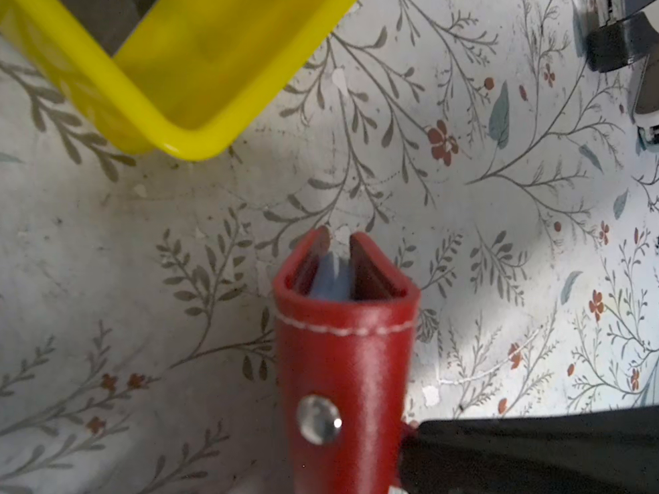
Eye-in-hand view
[request] Depth of the yellow tray at column 263, row 77 from the viewer? In cm, please.
[reply] About 10.0 cm.
[request] How far from the yellow tray at column 263, row 77 is the surface at column 196, row 43? In cm, please.
[reply] 4.7 cm
[request] Could you estimate how far the surface at column 488, row 481 is from the camera? In cm, please.
[reply] The surface at column 488, row 481 sits about 8.2 cm away.
[request] Hey, which is nearer the camera, the surface at column 441, row 297 or the surface at column 208, row 278?
[reply] The surface at column 208, row 278, I think.
[request] How far from the camera would you say the surface at column 402, row 199 is? In cm, please.
[reply] 18.2 cm or so.
